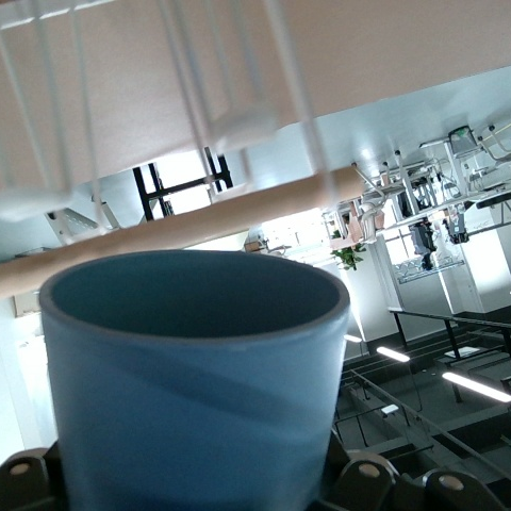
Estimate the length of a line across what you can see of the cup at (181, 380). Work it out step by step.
Real size: about 6.0 cm
Edge pixels: (50, 380), (339, 380)
Size in pixels = 339 - 50 = 289 px
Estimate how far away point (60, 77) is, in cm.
31.8
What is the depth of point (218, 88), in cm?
40.6
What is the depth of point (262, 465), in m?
0.08
